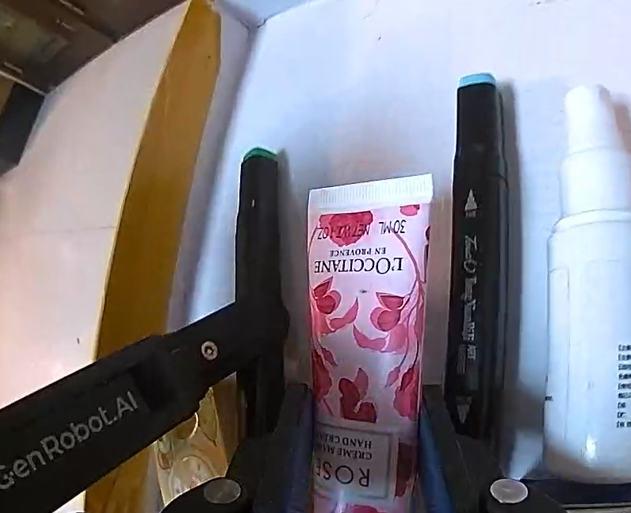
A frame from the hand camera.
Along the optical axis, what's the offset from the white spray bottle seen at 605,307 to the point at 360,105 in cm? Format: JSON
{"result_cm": 8.6}
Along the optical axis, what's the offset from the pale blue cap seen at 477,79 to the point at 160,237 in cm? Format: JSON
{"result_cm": 7.1}
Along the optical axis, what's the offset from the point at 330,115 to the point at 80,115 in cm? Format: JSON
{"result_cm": 151.1}
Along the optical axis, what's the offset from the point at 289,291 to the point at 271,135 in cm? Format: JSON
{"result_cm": 2.9}
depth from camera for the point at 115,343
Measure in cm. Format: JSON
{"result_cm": 18.4}
